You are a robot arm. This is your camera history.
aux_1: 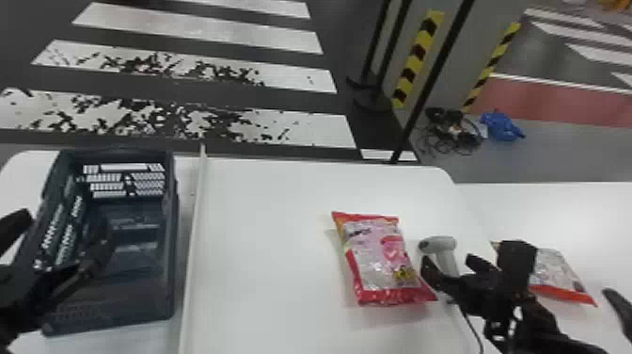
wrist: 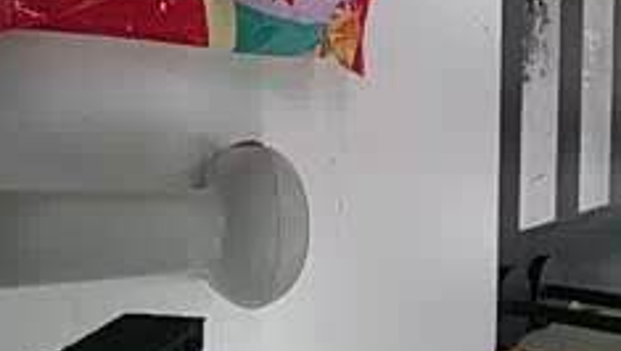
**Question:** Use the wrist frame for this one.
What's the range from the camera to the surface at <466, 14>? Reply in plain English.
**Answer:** The camera depth at the surface at <466, 14> is 17.7 inches.

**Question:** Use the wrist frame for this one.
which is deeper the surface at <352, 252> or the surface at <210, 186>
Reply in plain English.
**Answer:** Depth comparison of the surface at <352, 252> and the surface at <210, 186>: the farther is the surface at <352, 252>.

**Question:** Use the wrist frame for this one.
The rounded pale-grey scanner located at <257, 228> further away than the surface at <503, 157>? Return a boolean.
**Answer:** False

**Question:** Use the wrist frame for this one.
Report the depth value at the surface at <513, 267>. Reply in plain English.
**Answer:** The depth of the surface at <513, 267> is 85.8 inches.

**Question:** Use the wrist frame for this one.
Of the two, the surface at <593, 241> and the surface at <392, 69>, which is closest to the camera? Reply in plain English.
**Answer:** Measured from the camera, the closer of the surface at <593, 241> and the surface at <392, 69> is the surface at <392, 69>.

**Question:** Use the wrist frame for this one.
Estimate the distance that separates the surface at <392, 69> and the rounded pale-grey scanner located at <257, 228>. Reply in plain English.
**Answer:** The Euclidean distance from the surface at <392, 69> to the rounded pale-grey scanner located at <257, 228> measures 7.7 inches.

